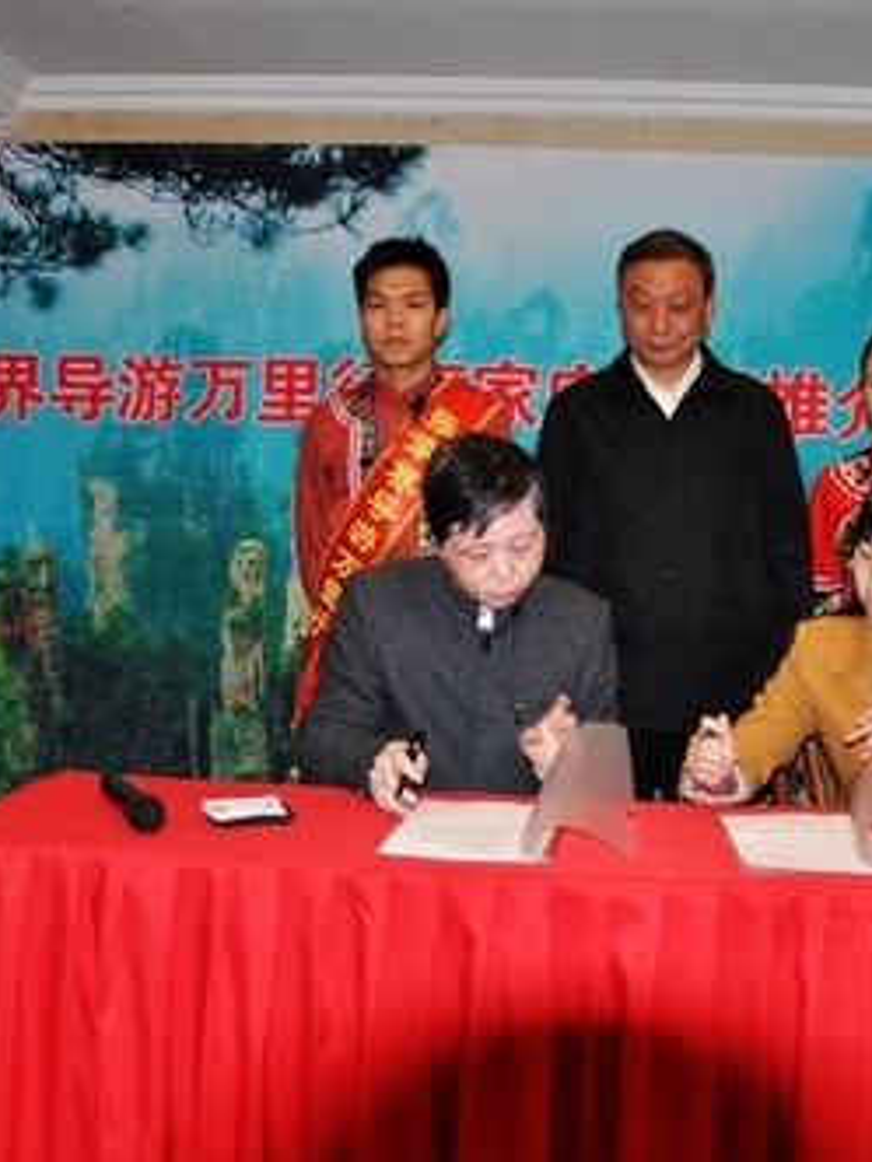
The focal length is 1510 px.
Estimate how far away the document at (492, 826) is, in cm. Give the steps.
Edge pixels: (377, 849), (635, 832)
Physical span ≈ 34.8 cm
Apparent span = √((635 − 377)² + (849 − 832)²) = 259 px
Distance = focal length × physical span / apparent span = 1510 × 34.8 / 259 = 202.9 cm
